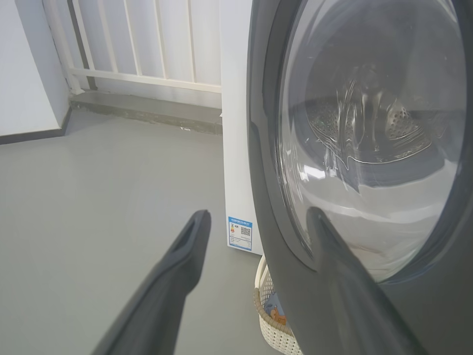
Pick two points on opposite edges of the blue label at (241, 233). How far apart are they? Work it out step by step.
True size ≈ 6.6 cm
Opposite edges: (227, 233), (252, 233)
Size in the image = 252 - 227 = 25 px
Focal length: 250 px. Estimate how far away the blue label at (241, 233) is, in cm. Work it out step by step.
Distance from the camera = focal length * true size / size in the image = 250 * 6.6 / 25 = 66.0 cm
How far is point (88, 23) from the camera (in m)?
1.214
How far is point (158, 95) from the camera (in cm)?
137.5
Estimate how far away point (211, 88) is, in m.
1.203
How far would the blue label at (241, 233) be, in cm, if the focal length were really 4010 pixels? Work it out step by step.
Distance from the camera = focal length * true size / size in the image = 4010 * 6.6 / 25 = 1058.6 cm
